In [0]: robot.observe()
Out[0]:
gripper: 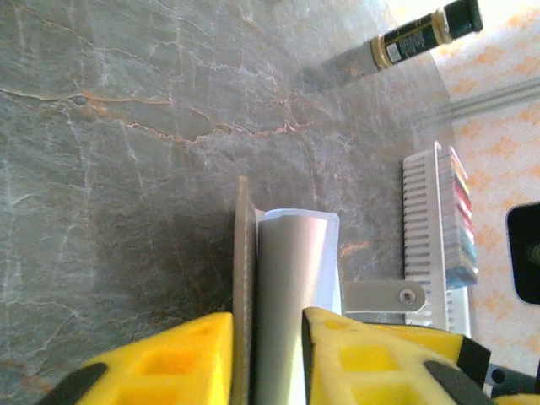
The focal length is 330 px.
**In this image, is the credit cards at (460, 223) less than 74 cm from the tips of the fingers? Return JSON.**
{"answer": true}

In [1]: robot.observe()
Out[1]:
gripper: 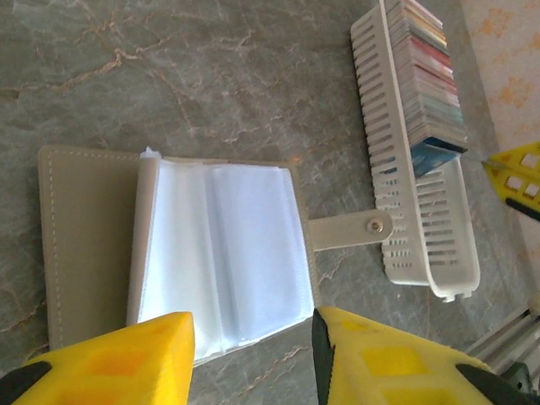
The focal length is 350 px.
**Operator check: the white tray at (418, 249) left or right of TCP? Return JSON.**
{"answer": "right"}

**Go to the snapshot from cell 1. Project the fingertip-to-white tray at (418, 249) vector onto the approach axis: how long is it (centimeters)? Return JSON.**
{"answer_cm": 15}

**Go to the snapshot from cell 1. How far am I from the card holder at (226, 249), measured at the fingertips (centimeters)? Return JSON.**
{"answer_cm": 9}

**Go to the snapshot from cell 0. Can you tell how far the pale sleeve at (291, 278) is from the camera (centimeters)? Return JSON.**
{"answer_cm": 10}

